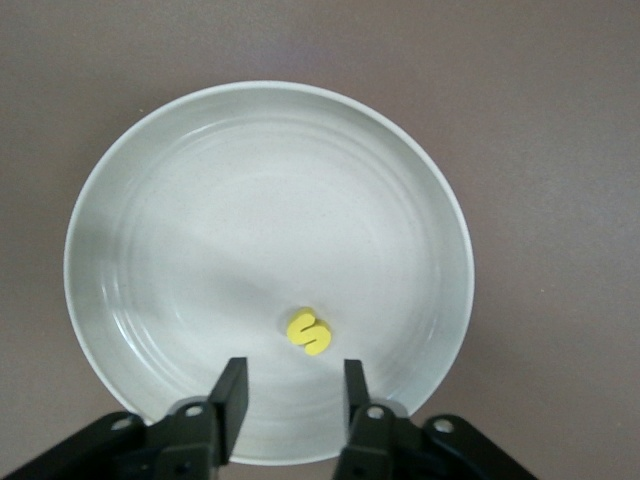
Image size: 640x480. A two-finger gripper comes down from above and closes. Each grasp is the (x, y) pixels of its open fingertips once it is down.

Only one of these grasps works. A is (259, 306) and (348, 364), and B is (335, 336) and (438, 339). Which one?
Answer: A

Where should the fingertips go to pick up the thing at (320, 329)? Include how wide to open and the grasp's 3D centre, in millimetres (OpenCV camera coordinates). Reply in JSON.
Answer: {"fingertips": [[256, 332], [360, 334]], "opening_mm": 58, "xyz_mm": [-8, 51, 215]}

